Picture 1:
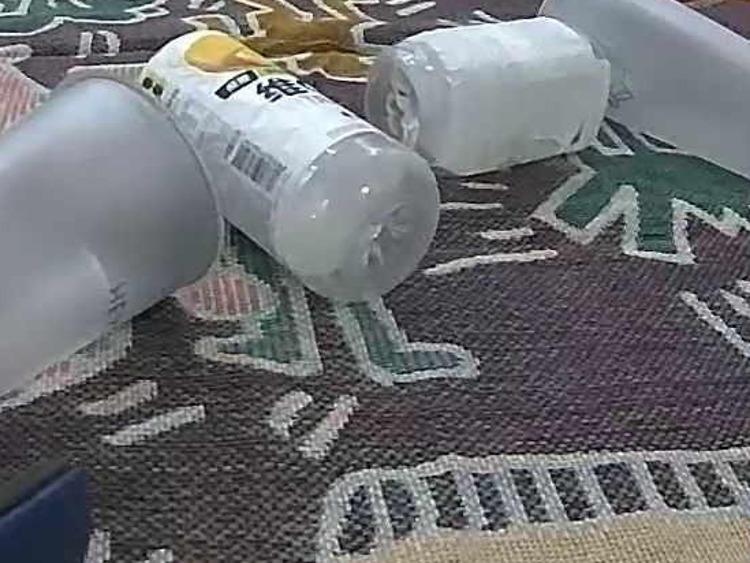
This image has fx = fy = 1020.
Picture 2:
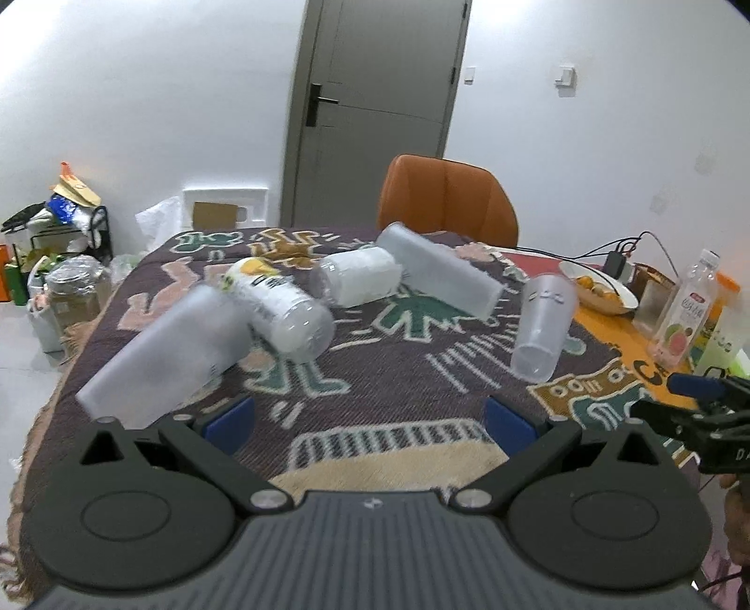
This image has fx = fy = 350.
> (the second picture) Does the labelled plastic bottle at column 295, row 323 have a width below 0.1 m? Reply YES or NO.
YES.
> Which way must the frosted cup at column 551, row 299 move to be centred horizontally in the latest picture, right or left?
Left.
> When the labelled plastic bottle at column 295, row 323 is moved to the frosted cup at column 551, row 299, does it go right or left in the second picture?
Right.
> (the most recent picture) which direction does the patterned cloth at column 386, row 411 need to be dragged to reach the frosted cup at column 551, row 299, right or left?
Right.
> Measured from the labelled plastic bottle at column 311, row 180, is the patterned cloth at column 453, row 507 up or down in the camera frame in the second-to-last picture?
Down.
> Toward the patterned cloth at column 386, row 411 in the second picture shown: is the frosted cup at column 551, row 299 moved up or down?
Down.
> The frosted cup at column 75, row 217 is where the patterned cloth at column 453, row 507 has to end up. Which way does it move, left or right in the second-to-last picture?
Left.
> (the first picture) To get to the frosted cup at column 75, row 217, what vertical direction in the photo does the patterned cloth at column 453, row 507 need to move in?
Up.
